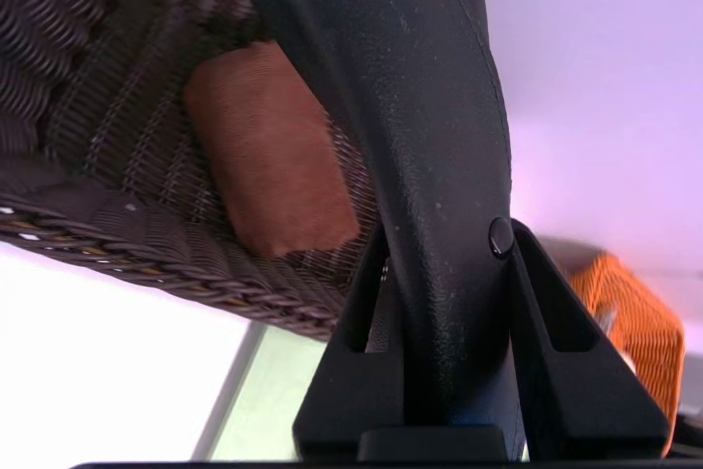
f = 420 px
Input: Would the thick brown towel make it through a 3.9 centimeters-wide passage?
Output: nope
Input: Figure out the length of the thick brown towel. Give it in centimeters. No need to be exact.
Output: Around 13 centimeters long.
